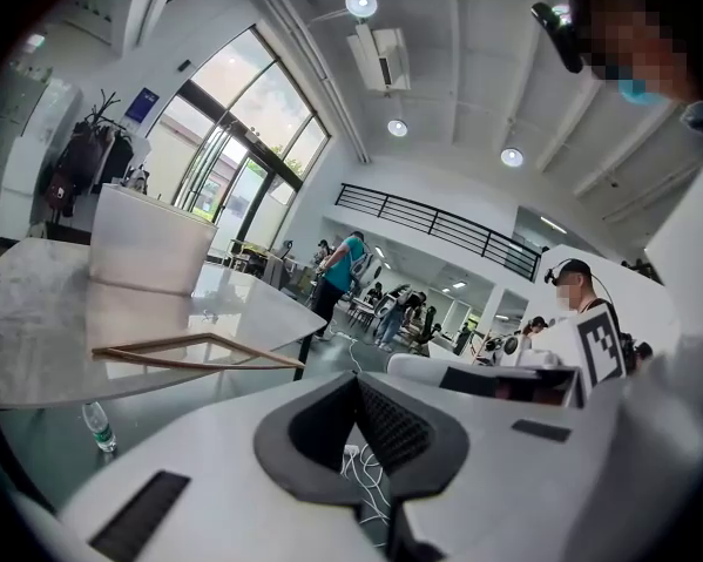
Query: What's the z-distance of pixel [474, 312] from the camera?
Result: ~6.16 metres
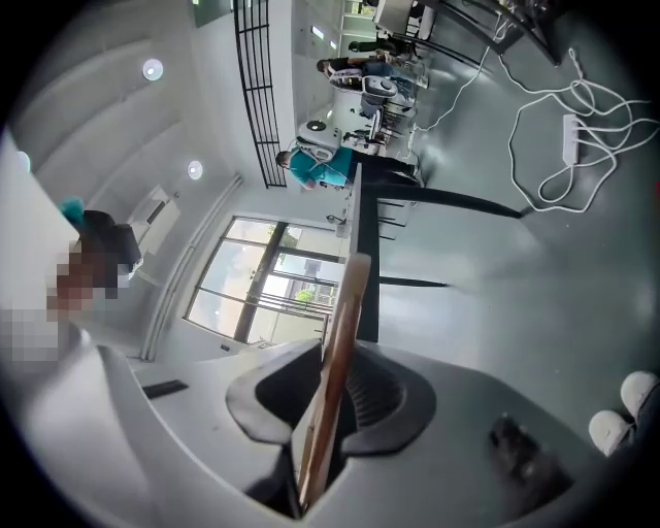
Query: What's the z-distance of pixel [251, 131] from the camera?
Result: ~3.21 metres
